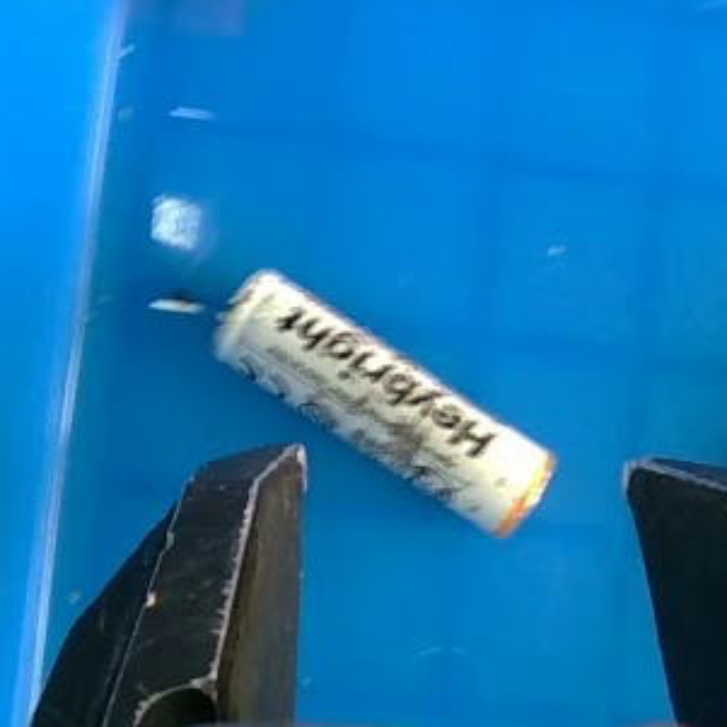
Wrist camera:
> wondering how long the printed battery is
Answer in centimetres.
Approximately 5.2 cm.
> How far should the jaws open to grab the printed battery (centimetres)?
Approximately 1.5 cm.
